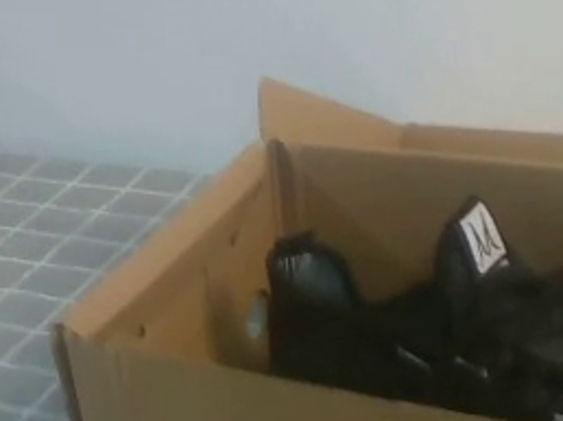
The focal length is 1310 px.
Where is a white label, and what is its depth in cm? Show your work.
Location: (481, 227)
Endpoints: (470, 210), (493, 264)
Size in pixels = √((493 - 470)² + (264 - 210)²) = 59 px
True size ≈ 2.9 cm
Depth = focal length · true size / size in pixels = 1310 · 2.9 / 59 = 64.4 cm
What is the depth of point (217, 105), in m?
0.977
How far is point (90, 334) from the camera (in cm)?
59.2
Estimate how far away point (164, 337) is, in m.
0.660
